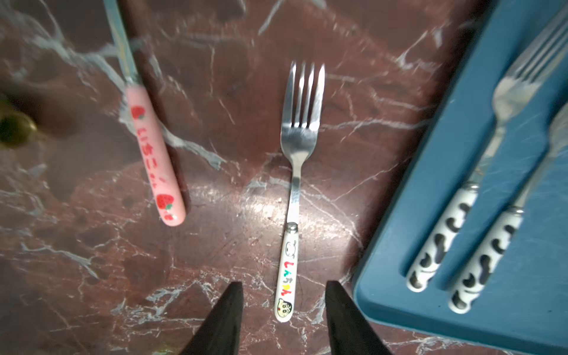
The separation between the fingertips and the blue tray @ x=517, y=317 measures 247 millimeters.
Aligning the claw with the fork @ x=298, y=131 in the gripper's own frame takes 9 millimeters right and 55 millimeters up.
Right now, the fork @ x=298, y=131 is 84 millimeters from the gripper tips.
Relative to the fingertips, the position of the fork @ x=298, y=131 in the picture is higher.
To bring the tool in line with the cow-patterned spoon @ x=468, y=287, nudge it right.
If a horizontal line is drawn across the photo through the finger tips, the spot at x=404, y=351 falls below it.
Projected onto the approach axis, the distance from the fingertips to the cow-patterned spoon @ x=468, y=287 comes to 36 millimeters.
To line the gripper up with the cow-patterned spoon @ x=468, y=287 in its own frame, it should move 139 millimeters right and 49 millimeters down.
